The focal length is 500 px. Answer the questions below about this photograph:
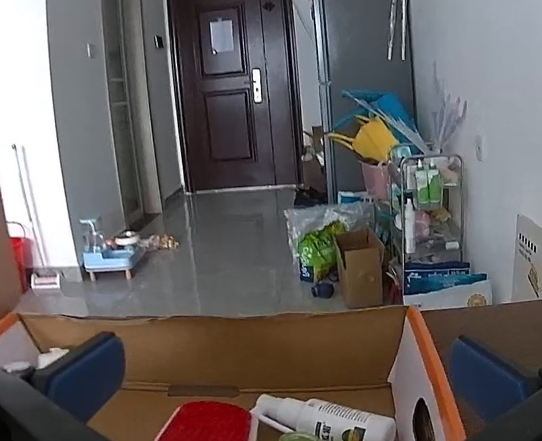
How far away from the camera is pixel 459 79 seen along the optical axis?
182.5 centimetres

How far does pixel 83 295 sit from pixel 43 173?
721 mm

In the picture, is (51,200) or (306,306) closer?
(306,306)

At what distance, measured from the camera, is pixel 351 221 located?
8.536 feet

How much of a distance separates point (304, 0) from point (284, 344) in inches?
173.10

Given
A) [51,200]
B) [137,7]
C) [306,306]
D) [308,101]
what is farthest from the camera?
[308,101]

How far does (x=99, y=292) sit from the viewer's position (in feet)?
8.700

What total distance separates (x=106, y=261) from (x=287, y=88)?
251.5 centimetres

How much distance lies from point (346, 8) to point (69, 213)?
196.8cm

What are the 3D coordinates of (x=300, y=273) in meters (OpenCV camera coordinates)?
(0.151, 0.275, 2.586)

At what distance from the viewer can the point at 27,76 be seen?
245.6 cm

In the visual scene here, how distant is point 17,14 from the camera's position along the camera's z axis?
7.755ft

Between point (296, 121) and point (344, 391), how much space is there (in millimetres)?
4348

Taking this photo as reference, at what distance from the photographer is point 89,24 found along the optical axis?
2919 millimetres

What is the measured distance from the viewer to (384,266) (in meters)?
2.179

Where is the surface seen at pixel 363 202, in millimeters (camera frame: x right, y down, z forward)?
(492, -96, 2641)

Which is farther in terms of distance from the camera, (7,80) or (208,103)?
(208,103)

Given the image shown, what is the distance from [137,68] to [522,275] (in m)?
3.408

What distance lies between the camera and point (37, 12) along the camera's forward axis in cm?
235.6

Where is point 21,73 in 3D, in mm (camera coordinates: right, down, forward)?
(-1393, -813, 2453)

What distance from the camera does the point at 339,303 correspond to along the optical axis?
2.257 metres

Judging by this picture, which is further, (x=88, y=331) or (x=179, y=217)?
(x=179, y=217)

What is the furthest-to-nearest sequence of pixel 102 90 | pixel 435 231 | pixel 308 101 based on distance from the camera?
pixel 308 101, pixel 102 90, pixel 435 231
